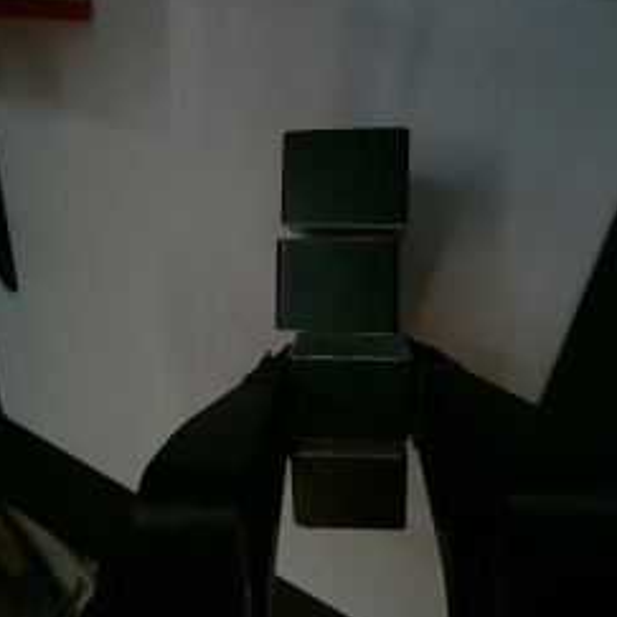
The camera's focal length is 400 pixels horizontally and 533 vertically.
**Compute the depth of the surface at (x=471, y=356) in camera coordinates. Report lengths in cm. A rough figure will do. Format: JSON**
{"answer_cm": 18}

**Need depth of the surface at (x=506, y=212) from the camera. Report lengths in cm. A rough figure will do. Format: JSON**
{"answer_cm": 16}

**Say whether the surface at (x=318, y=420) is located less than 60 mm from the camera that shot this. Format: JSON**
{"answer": false}

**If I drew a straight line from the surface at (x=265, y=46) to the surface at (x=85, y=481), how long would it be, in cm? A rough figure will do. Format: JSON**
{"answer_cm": 31}

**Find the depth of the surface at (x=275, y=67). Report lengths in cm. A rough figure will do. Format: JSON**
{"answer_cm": 17}

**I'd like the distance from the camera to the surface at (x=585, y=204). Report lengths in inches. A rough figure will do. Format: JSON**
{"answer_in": 6}

